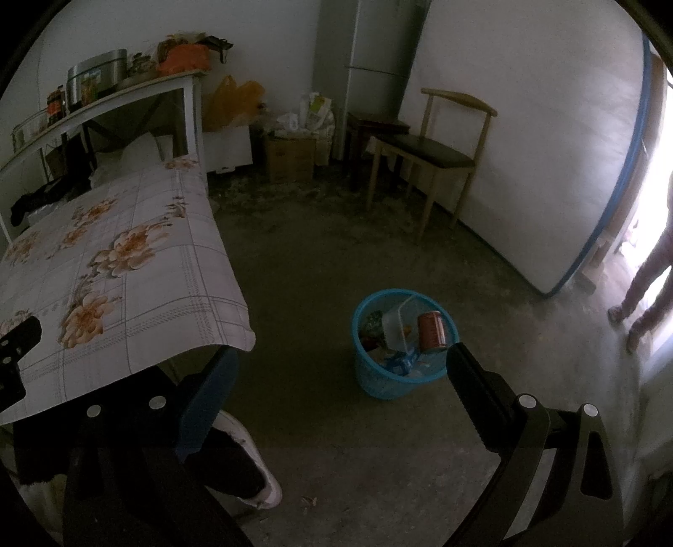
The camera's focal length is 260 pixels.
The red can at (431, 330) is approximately 5.4 centimeters in width.
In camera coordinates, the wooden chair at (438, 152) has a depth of 94.1 centimeters.
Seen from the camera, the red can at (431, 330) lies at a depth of 50.6 centimeters.
